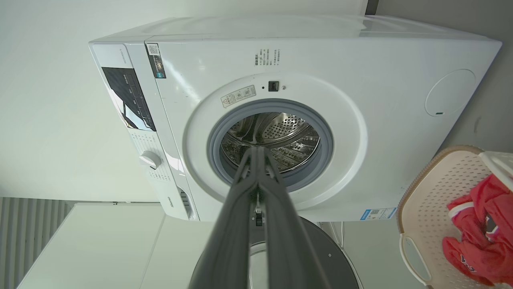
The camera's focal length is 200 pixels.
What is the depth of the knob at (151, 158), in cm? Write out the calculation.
Actual span ≈ 5.2 cm
Edge pixels: (143, 152), (159, 164)
Apparent span = sqrt((159 - 143)^2 + (164 - 152)^2) = 20 px
Depth = focal length * actual span / apparent span = 200 * 5.2 / 20 = 52.0 cm
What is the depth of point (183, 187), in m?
0.604
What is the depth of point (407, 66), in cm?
38.3
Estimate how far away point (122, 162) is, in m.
1.262
